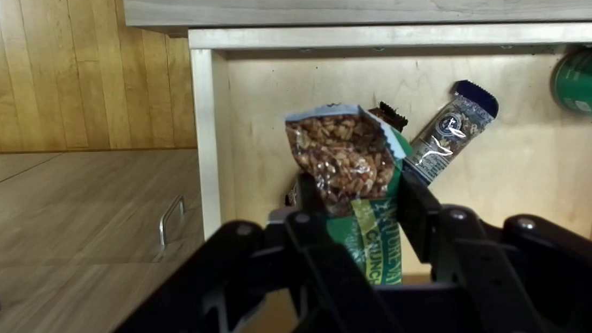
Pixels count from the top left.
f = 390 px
**Question:** Estimate the distance between the camera and the open drawer @ (205, 139).
**Answer:** 26.3 cm

**Question:** What's the camera's distance to the blue bar @ (452, 133)?
**Answer:** 34.6 cm

**Question:** How much farther than the spot at (542, 183) is the spot at (126, 137) from the camera?
**Answer:** 64.6 cm

**Question:** What's the depth of the spot at (361, 137) in this frame?
**Answer:** 16.5 cm

**Question:** Is the spot at (457, 35) or the spot at (463, 220) the nearer one?
**Answer:** The spot at (463, 220)

**Question:** From this vantage point, how far off is the spot at (62, 271)?
**Answer:** 41.7 cm

**Question:** Can you tell how far the spot at (582, 214) is from the camera?
**Answer:** 38.7 cm

